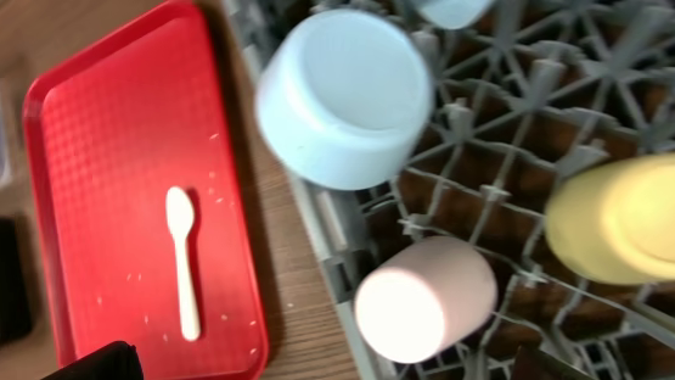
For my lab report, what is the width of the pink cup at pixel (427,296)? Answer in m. 0.060 m.
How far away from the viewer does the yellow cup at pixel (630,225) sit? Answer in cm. 17.8 cm.
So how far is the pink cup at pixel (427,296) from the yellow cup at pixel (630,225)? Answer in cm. 9.9 cm.
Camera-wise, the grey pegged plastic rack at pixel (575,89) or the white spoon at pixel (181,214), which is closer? The grey pegged plastic rack.
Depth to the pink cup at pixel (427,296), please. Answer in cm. 21.6 cm.
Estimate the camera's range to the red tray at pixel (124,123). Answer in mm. 455 mm.
